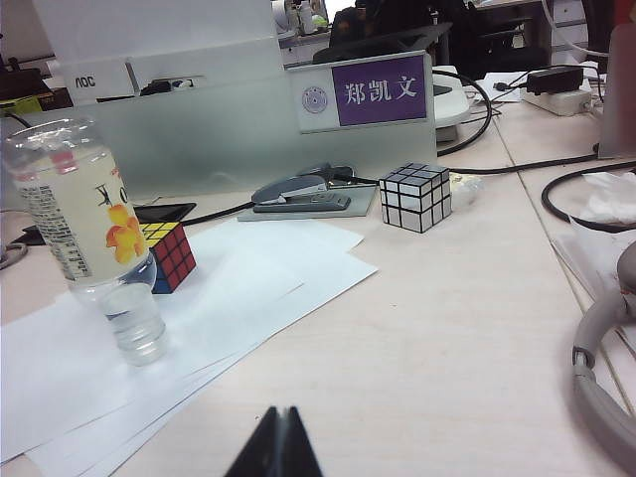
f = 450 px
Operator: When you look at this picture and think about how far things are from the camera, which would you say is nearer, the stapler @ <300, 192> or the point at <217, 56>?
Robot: stapler @ <300, 192>
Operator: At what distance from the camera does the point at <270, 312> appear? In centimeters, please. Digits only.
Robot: 42.0
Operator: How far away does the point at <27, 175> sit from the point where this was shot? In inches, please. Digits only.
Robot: 11.5
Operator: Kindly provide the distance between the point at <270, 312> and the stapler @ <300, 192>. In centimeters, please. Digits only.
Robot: 22.1
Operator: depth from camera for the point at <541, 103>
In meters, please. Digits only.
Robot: 0.825
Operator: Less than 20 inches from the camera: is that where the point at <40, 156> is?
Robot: yes
